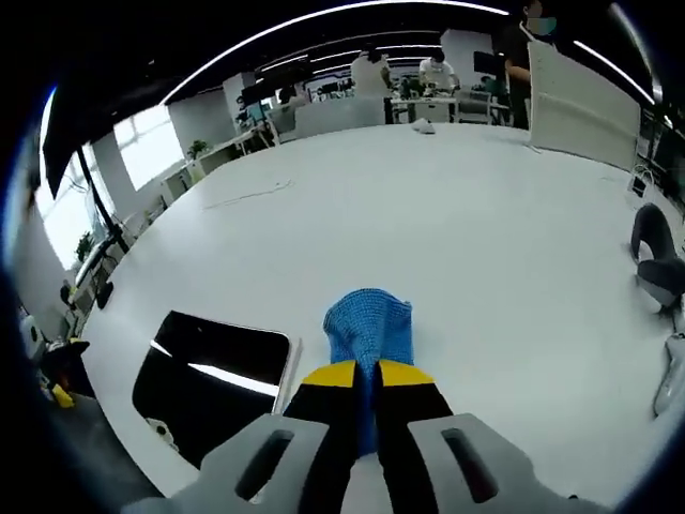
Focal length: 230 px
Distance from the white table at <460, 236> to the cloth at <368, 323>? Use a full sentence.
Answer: The estimated distance from the white table at <460, 236> to the cloth at <368, 323> is 194 millimetres.
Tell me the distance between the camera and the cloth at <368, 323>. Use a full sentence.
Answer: Looking through the camera, the cloth at <368, 323> is about 114 millimetres away.
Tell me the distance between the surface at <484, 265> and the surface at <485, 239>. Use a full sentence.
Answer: The Euclidean distance from the surface at <484, 265> to the surface at <485, 239> measures 46 millimetres.
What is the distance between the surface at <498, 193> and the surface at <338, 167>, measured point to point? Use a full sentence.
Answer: In the real scene, the surface at <498, 193> and the surface at <338, 167> are separated by 361 millimetres, point to point.
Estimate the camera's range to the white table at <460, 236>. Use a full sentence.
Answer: From the lens, the white table at <460, 236> is about 251 millimetres away.
